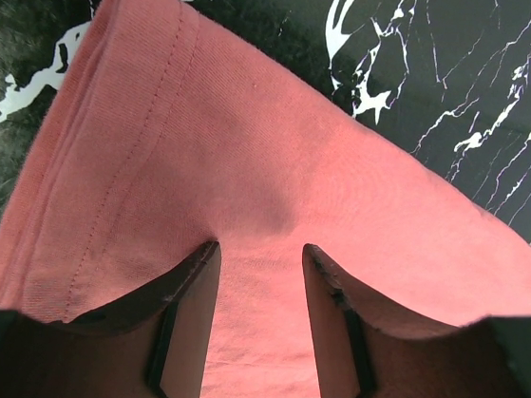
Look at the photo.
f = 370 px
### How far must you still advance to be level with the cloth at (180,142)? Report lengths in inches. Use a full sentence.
Measured along the approach axis, the fingertips are short of the cloth by 0.4 inches.

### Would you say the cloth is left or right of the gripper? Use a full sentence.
To reach the cloth, the hand has to go left.

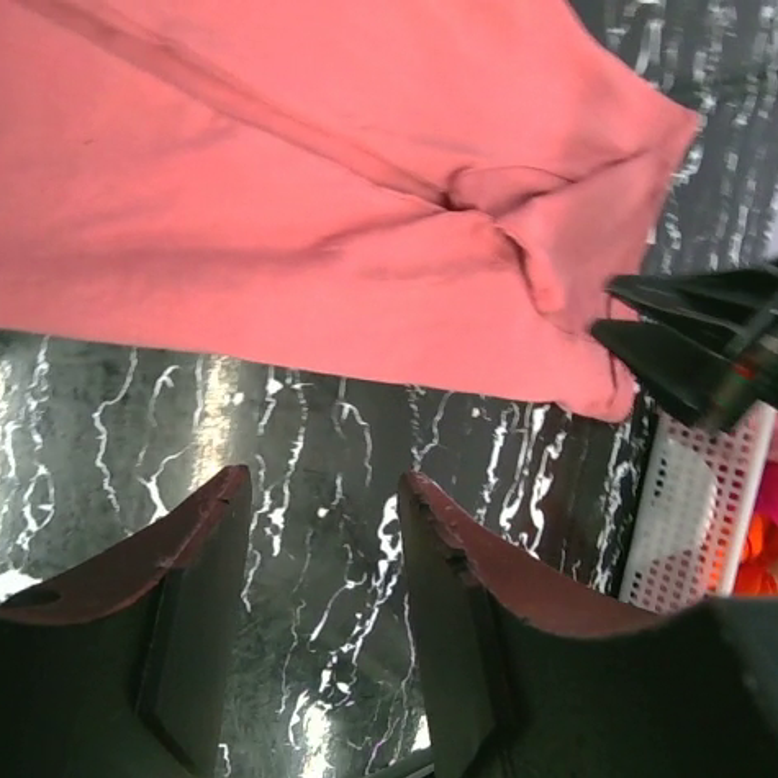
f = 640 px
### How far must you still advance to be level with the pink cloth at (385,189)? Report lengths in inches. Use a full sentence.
Measured along the approach axis, the fingertips are short of the pink cloth at (385,189) by 8.1 inches.

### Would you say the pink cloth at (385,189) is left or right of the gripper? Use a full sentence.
To reach the pink cloth at (385,189), the hand has to go right.

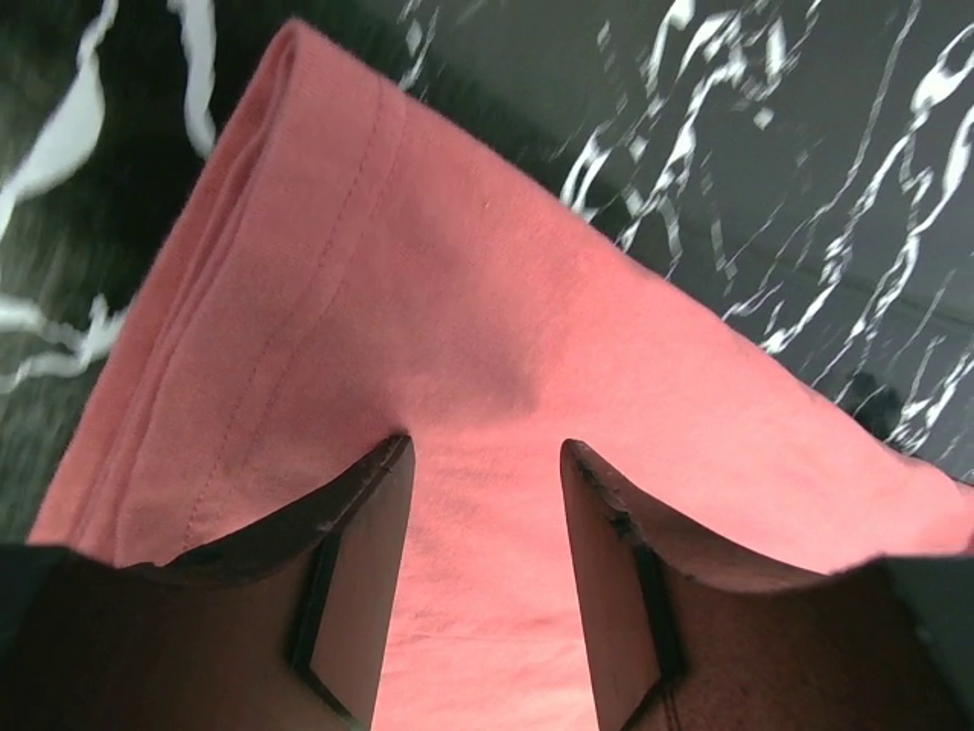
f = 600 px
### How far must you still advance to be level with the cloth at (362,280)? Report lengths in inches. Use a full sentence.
Measured along the approach axis, the fingertips are short of the cloth by 0.4 inches.

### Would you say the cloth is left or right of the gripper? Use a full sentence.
To reach the cloth, the hand has to go left.

